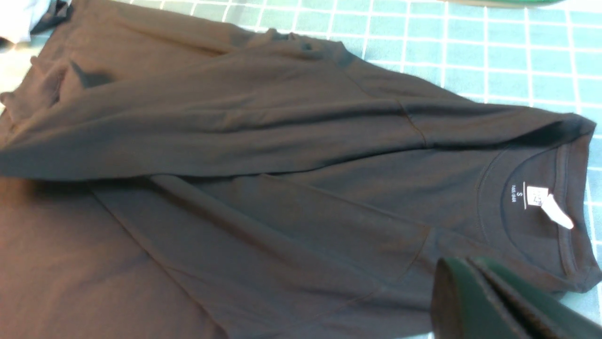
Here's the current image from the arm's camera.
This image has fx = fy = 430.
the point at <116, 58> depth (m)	0.566
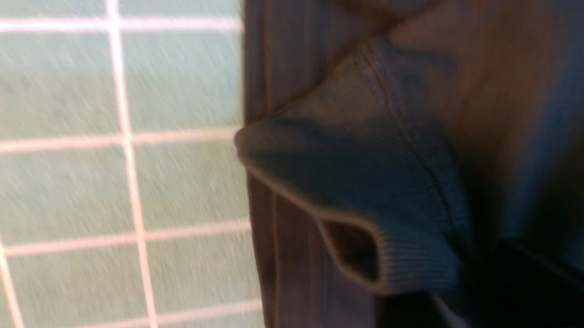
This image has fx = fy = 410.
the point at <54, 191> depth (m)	0.143
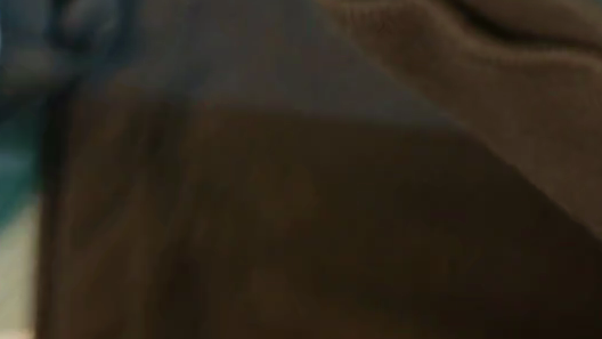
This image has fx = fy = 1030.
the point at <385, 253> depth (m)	0.240
